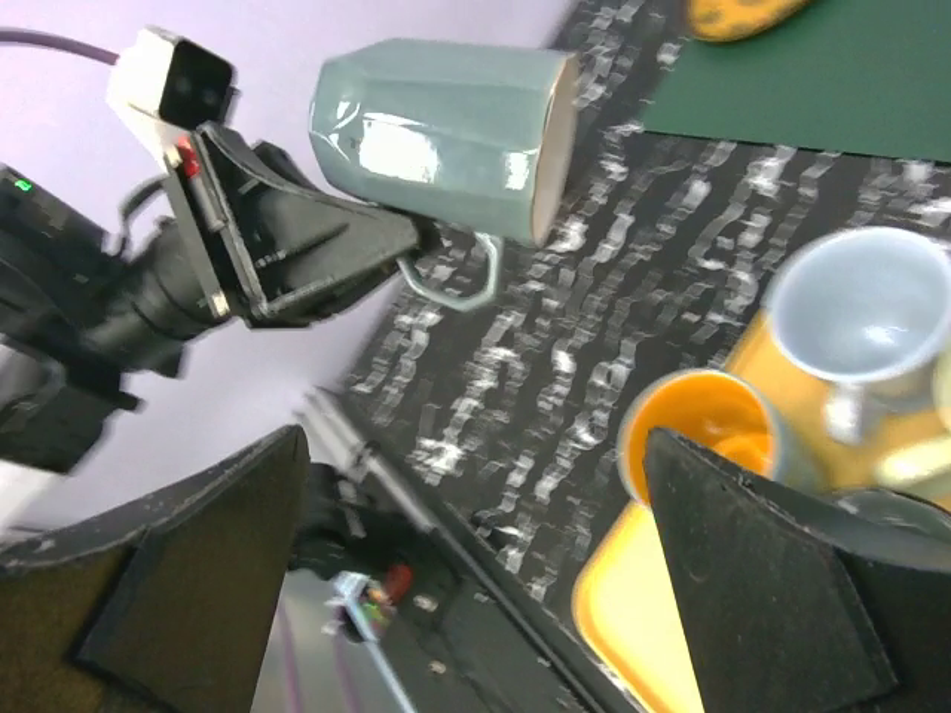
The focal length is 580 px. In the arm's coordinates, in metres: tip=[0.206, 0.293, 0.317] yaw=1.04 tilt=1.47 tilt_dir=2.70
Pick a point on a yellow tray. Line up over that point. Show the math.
Yellow tray: at (621, 602)
Spot straight below the gripper: (814, 599)
Gap right in the picture ~ -0.124 m
Gap up in the picture ~ 0.014 m
Picture right, in the arm's axes = (cos(yaw), sin(yaw)) = (cos(1.04), sin(1.04)) = (0.506, 0.862)
Picture up, in the arm's axes = (-sin(yaw), cos(yaw)) = (-0.862, 0.506)
Move = gap right * picture right + gap up * picture up = -0.124 * (0.506, 0.862) + 0.014 * (-0.862, 0.506) = (-0.075, -0.100) m
Goal = tip + move = (0.206, 0.293) + (-0.075, -0.100) = (0.131, 0.193) m
Length of the move = sqrt((-0.075)**2 + (-0.100)**2) = 0.125 m
Lined up already (within 0.02 m)? 0.125 >= 0.02, so no
